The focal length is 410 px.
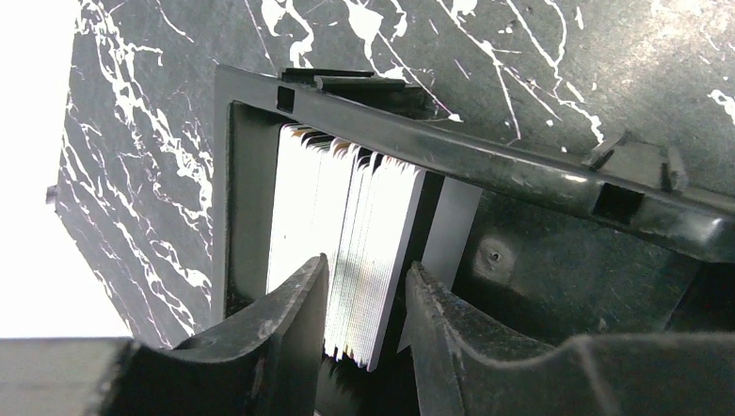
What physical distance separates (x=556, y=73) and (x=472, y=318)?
0.340 feet

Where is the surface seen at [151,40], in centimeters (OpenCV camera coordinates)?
(-15.2, -11.8, 28.9)

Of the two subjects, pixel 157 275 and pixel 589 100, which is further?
pixel 157 275

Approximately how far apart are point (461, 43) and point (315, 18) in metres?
0.079

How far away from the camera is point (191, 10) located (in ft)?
0.845

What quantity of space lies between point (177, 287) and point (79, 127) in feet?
0.622

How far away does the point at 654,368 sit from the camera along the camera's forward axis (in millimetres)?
32

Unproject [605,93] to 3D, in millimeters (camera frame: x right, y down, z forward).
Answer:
(82, -39, 139)

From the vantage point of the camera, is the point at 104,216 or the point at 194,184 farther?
the point at 104,216

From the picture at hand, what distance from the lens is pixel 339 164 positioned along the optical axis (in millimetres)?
134

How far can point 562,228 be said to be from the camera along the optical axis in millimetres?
150

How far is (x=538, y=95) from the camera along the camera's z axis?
152 mm

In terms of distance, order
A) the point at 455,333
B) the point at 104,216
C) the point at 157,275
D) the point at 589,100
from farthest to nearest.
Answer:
the point at 104,216 → the point at 157,275 → the point at 589,100 → the point at 455,333

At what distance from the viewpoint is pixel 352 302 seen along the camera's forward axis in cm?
14.7

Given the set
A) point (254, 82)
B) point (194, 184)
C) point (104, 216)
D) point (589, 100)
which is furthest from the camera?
point (104, 216)

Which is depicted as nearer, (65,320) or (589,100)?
(589,100)

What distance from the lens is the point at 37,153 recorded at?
438 millimetres

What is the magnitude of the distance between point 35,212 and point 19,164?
86 millimetres

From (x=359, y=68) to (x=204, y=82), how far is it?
0.407 ft

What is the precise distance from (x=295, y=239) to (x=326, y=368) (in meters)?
0.053

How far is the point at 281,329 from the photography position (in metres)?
0.082

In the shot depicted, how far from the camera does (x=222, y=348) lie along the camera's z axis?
0.070 m

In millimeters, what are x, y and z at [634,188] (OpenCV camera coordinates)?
(48, -3, 73)
